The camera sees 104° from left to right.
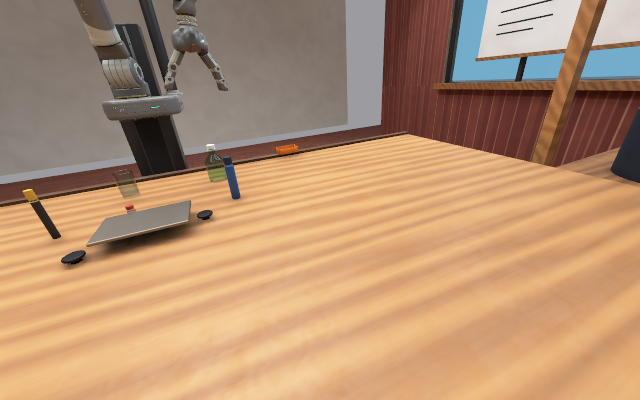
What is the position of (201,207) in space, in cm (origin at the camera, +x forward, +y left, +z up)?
(73.1, 34.7, -2.2)

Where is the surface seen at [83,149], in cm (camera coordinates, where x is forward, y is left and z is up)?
(421.9, 399.0, 85.2)

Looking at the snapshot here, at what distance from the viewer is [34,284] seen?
47.7 centimetres

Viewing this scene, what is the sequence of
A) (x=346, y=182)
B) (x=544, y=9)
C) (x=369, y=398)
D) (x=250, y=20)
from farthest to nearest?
(x=250, y=20)
(x=544, y=9)
(x=346, y=182)
(x=369, y=398)

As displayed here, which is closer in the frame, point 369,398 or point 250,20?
point 369,398

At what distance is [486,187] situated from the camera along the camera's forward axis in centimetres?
72.0

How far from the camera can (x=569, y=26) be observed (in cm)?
187.5

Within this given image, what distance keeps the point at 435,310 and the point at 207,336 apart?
12.93 inches

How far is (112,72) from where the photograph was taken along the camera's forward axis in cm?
104.3

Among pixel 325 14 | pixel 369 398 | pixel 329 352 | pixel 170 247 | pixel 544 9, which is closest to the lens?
pixel 369 398

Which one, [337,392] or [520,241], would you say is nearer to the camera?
[337,392]

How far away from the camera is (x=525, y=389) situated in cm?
26.9

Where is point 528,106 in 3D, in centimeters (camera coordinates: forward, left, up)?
(227.3, -189.5, 85.0)

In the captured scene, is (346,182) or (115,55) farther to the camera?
(115,55)

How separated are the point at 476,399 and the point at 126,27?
5.474 ft

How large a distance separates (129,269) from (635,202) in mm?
1138

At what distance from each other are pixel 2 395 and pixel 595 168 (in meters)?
1.700

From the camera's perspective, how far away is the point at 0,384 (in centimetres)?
31.2

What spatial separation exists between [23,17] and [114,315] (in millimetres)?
5522

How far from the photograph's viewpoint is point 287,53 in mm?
4896

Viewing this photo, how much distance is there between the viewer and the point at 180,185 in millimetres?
910

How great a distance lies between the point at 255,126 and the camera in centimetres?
517.3

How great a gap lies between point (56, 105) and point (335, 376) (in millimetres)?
5717
